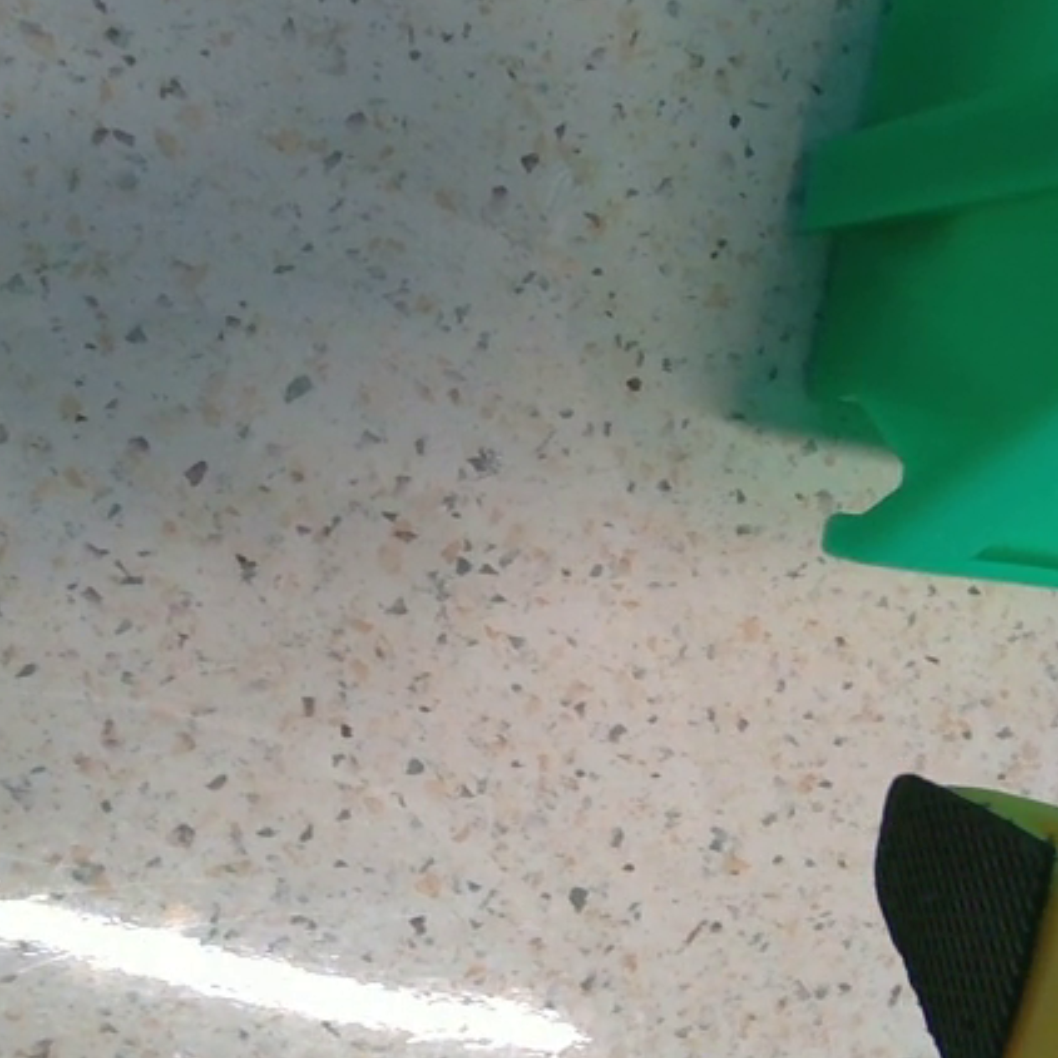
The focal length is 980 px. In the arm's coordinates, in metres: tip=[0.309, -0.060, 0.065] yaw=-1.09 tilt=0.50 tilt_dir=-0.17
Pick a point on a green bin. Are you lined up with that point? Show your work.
Green bin: pixel (1029, 327)
Going straight down, the gripper lands at: (301, 676)
Error right in the picture: about 0.076 m
Error up in the picture: about 0.049 m
Picture right, in the arm's axes = (cos(yaw), sin(yaw)) = (cos(-1.09), sin(-1.09)) = (0.462, -0.887)
Picture up, in the arm's axes = (-sin(yaw), cos(yaw)) = (0.887, 0.462)
Move = error right * picture right + error up * picture up = 0.076 * (0.462, -0.887) + 0.049 * (0.887, 0.462) = (0.079, -0.045) m
New position = tip + move = (0.309, -0.060) + (0.079, -0.045) = (0.388, -0.105) m
Distance to move = sqrt(0.079^2 + (-0.045)^2) = 0.091 m
Lined up (within 0.02 m)? 0.091 >= 0.02, so no
